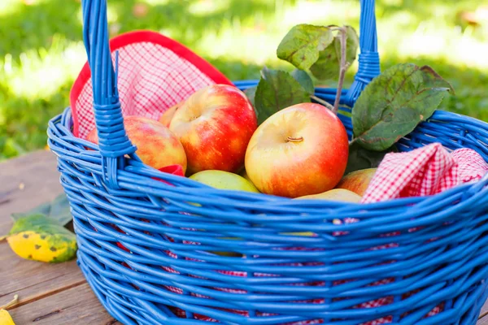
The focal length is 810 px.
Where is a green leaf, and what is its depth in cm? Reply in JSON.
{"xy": [396, 105], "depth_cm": 61.8}
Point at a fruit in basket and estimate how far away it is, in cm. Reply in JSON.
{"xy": [298, 152], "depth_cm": 56.1}
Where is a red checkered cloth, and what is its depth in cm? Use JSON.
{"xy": [145, 78], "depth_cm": 68.5}
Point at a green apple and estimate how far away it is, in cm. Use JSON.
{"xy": [224, 180], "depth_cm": 56.8}
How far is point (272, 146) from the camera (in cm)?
57.0
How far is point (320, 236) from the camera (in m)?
0.46
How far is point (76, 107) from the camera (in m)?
0.62
